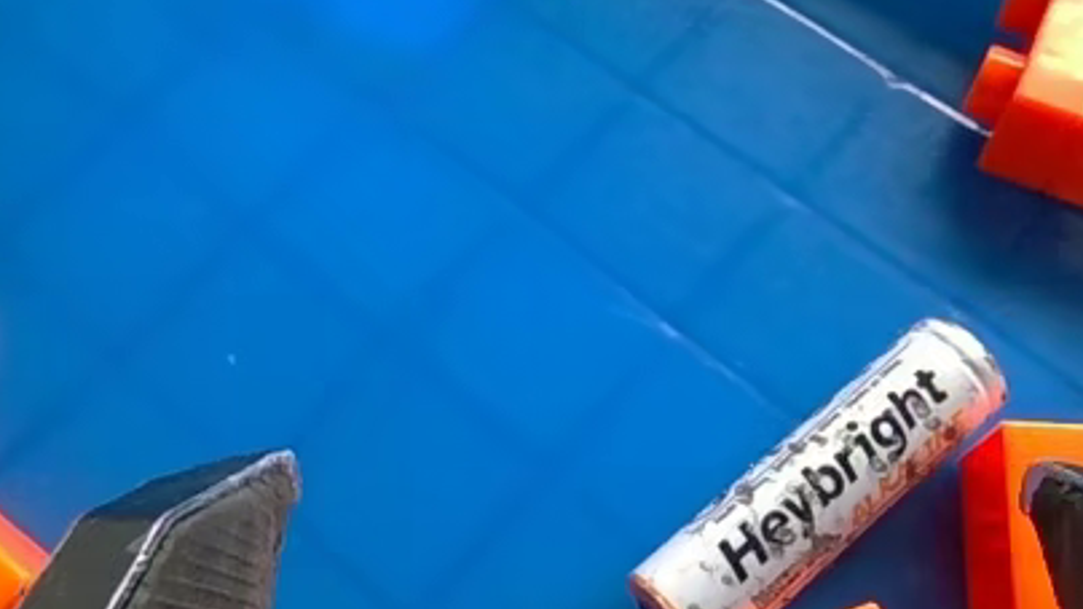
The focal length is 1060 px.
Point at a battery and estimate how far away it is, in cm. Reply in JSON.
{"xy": [717, 583], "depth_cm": 11.7}
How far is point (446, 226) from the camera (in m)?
0.152
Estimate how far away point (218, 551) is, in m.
0.083
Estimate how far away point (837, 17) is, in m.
0.162
